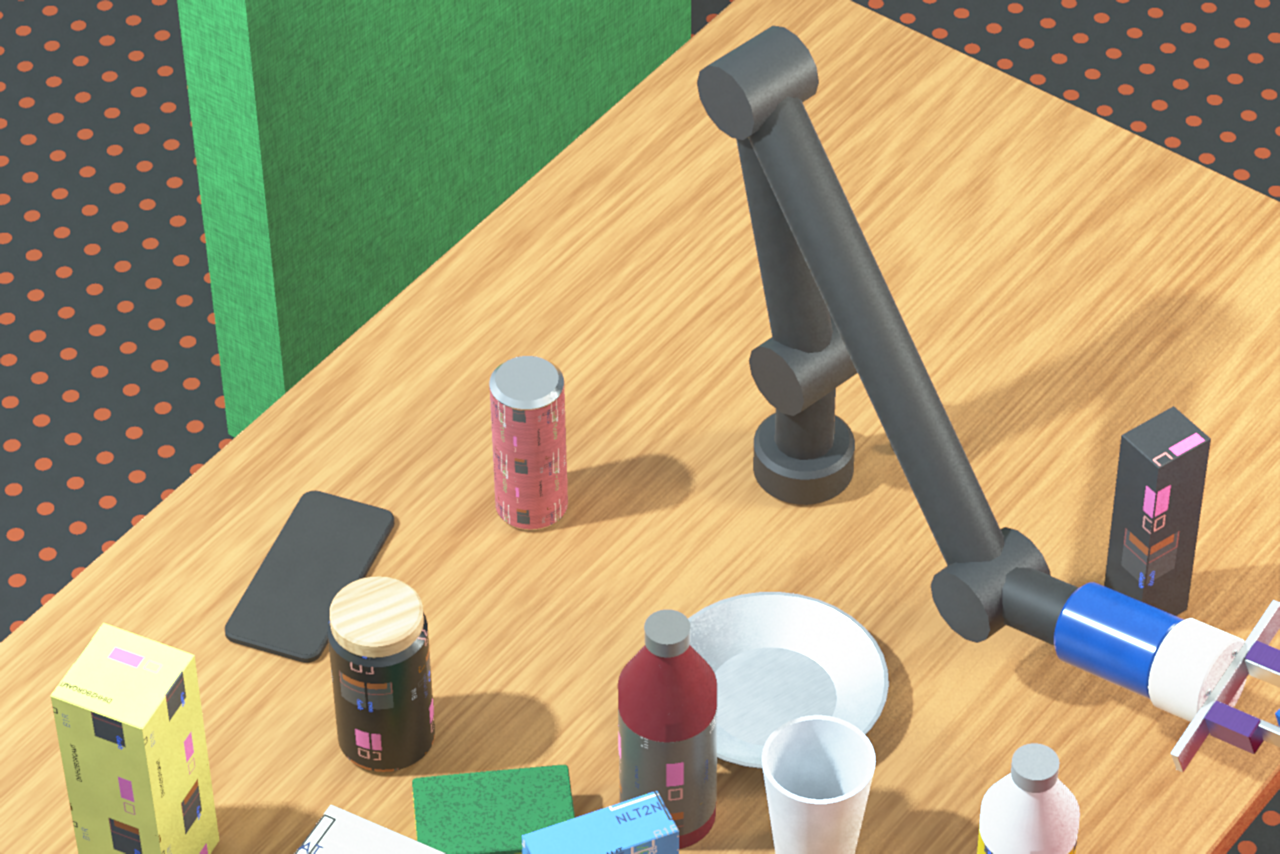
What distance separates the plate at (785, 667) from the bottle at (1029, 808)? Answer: 1.0 ft
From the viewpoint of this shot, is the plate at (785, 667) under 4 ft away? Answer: no
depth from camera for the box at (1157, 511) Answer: 8.9 ft
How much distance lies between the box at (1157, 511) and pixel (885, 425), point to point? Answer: 0.6 ft
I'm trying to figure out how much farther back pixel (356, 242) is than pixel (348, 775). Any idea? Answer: 4.5 ft
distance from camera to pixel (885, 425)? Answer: 8.9 ft
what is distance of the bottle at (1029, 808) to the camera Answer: 8.3 ft
